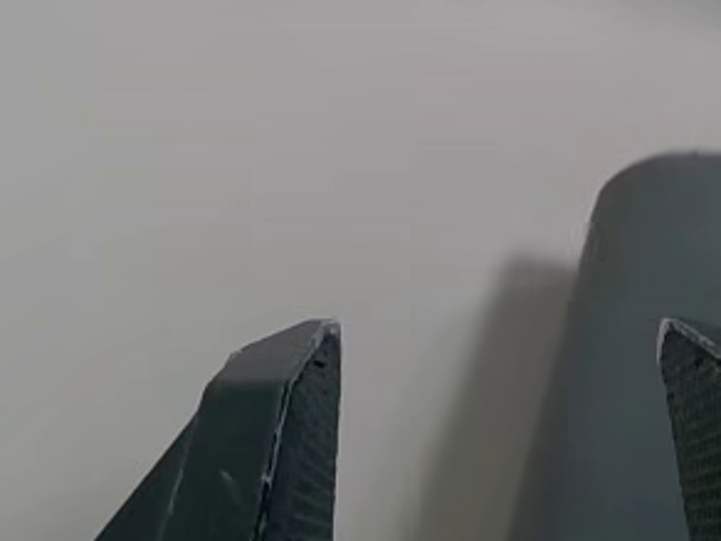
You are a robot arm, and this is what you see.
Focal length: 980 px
**How do point (470, 317) and point (655, 245) compare, which is closer to the camera?**
Point (655, 245).

**Point (277, 374) to point (430, 485), how far (centimeters)?**
About 9 cm.

**What's the 3D distance point (329, 517) to point (596, 238) (centimeters)?**
About 9 cm.

**Find the depth of point (277, 374). Use centimeters.**
About 8 cm.

**How far into the scene is point (265, 510), counting from the camera (centimeters)?**
About 7 cm.

